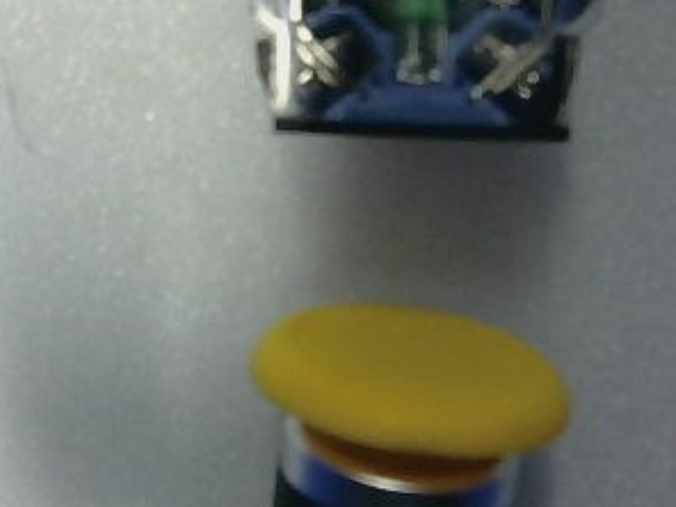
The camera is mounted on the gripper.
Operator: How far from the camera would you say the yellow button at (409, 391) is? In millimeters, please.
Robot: 132 mm
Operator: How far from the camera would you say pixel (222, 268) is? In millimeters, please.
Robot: 156 mm
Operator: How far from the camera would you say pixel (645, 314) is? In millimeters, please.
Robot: 157 mm
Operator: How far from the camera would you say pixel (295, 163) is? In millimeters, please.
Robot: 153 mm
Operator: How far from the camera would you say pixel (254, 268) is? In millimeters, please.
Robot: 156 mm
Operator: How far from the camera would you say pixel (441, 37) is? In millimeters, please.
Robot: 117 mm
